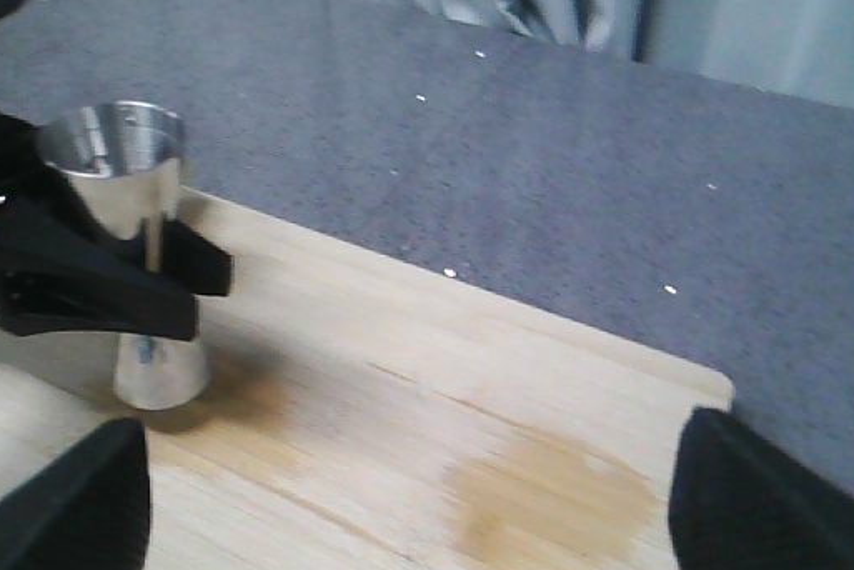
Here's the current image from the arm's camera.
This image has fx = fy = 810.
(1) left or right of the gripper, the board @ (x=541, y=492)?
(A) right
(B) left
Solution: A
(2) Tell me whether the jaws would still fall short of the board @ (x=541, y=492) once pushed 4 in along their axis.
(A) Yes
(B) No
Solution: A
